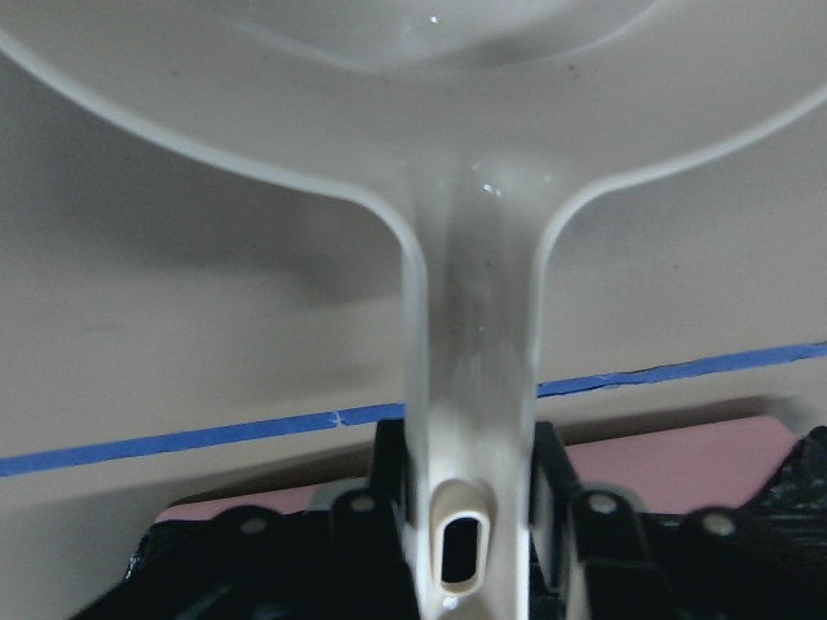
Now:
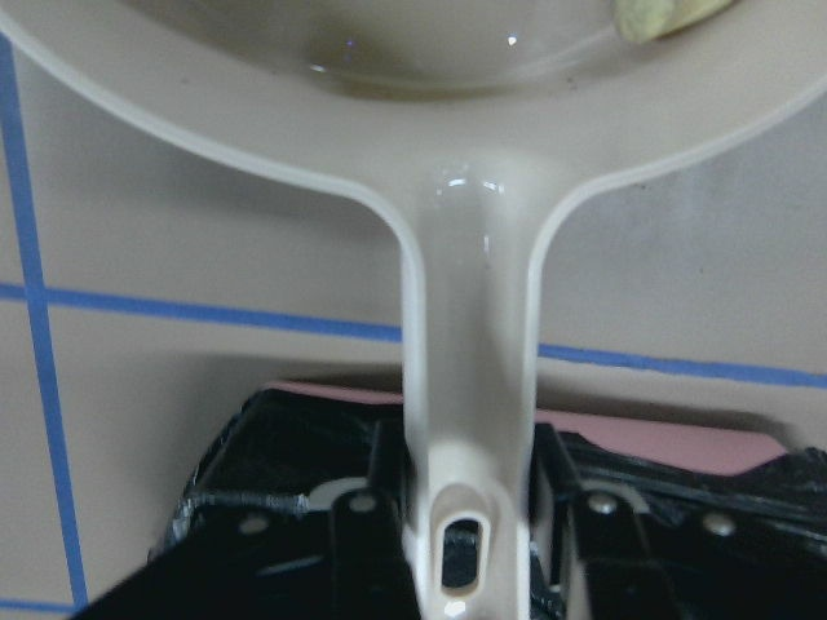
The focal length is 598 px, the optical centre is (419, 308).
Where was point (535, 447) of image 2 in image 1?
on the gripper
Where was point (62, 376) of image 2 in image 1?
out of view
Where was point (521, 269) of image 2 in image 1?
moved
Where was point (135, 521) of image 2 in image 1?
out of view
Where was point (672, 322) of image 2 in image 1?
[647, 329]
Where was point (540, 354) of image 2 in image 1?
hidden
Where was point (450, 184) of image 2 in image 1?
moved
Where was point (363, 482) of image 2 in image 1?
on the gripper
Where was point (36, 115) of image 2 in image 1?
out of view
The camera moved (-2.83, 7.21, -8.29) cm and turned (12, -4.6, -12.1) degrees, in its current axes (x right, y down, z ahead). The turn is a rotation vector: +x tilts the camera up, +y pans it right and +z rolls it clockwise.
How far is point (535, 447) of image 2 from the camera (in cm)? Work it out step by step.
Match in image 1: it moves with the camera, so can't triangulate
Depth ≈ 13.8 cm
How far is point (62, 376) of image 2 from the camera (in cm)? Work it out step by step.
Match in image 1: out of view, so can't triangulate
Depth ≈ 31.2 cm
